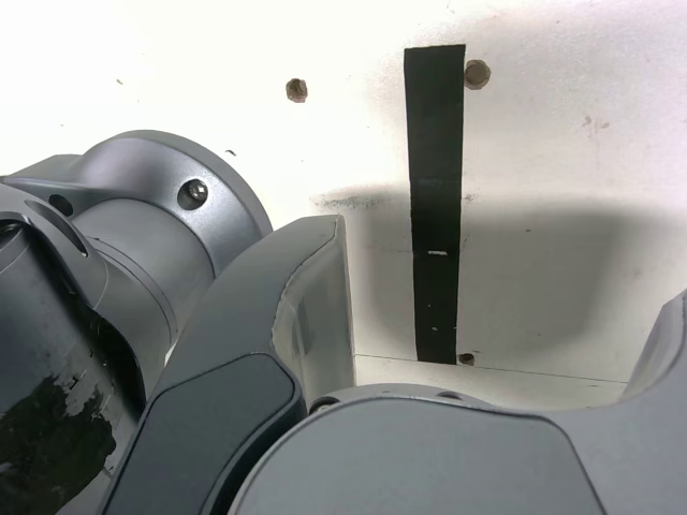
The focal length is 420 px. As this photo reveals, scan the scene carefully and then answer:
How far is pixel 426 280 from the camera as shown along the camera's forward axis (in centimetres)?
19.1

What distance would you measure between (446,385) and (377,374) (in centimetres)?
3.8

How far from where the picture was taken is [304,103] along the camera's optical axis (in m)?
0.159

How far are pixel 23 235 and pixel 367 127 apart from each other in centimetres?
11.5

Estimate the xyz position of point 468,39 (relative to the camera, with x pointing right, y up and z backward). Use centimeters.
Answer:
(4.1, 7.1, -13.4)

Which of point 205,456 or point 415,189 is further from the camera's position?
point 415,189

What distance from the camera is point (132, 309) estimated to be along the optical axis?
14.5 cm

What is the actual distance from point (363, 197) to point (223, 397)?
12.1cm

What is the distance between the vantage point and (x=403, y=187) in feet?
0.553

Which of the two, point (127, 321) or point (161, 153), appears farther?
point (161, 153)

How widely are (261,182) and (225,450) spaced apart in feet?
0.452

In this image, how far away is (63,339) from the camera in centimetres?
12.2

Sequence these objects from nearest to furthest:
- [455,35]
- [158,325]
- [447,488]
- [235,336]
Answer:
[447,488] < [235,336] < [455,35] < [158,325]

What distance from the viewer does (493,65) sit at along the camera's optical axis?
13.7cm

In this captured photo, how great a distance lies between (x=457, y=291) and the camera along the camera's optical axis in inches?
7.49

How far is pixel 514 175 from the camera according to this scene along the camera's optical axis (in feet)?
0.508

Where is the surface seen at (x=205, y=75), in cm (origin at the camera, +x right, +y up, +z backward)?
(-5.2, 7.1, -16.2)

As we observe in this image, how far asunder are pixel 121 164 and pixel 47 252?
6.9 centimetres

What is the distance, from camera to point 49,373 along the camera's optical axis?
118 millimetres

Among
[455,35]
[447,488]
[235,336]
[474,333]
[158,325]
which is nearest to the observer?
[447,488]

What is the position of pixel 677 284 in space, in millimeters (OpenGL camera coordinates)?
(133, -11, -163)

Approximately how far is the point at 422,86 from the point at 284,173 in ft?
0.216

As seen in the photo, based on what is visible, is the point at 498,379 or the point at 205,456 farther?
the point at 498,379
